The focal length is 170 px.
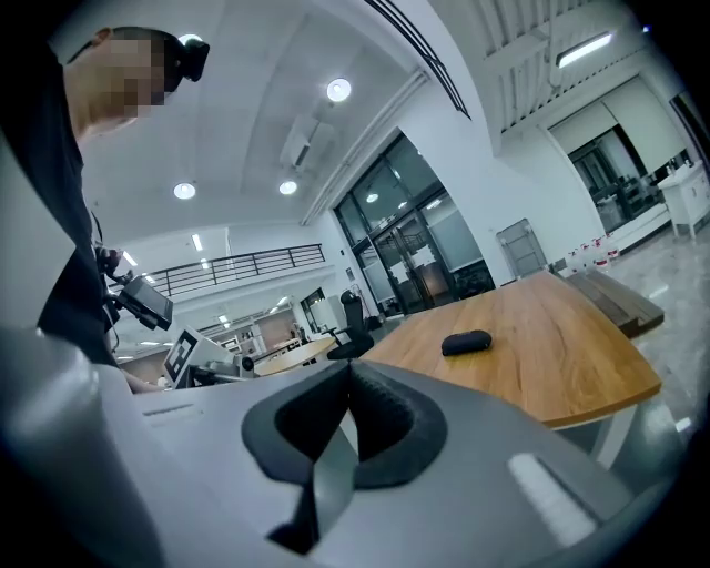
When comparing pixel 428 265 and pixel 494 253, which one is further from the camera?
pixel 428 265

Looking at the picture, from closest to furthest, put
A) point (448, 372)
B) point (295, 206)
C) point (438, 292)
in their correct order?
1. point (448, 372)
2. point (438, 292)
3. point (295, 206)

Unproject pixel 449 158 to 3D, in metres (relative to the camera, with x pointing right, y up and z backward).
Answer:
(1.824, 2.276, -2.475)

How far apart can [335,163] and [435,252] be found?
341.2 cm

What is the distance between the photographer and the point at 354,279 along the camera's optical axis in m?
4.942

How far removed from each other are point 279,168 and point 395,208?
3.177 metres

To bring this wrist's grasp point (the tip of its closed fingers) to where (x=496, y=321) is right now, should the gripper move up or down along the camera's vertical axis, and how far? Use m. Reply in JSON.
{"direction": "down", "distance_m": 0.100}

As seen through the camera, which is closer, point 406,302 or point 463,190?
point 463,190

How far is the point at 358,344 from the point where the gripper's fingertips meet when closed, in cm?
189.1

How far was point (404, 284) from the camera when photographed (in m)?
4.297

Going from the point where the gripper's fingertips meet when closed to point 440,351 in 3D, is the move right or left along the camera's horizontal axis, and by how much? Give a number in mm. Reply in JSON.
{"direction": "right", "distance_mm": 322}

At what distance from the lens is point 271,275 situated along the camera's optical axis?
4301 millimetres

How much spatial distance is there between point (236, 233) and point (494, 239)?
19.896 feet

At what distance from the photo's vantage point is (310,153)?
3.566 meters

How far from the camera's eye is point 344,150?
3642 millimetres

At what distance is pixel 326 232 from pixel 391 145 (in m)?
3.130

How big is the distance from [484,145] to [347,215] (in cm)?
395.4

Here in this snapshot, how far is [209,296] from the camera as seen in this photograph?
329.7 centimetres

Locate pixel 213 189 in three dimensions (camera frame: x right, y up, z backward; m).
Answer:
(-3.351, 2.178, -3.057)

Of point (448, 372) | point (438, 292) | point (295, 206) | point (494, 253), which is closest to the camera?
point (448, 372)

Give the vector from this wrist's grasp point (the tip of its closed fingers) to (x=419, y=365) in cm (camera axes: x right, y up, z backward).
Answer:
(23.5, -24.0, -40.3)

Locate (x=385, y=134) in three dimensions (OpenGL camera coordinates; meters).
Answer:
(0.768, 3.371, -3.152)

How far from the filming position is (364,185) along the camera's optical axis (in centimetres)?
439.9

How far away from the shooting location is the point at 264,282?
165.25 inches

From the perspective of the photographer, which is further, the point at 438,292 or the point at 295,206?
the point at 295,206

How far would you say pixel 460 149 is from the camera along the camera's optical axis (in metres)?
2.269

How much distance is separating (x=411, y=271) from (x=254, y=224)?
4.649m
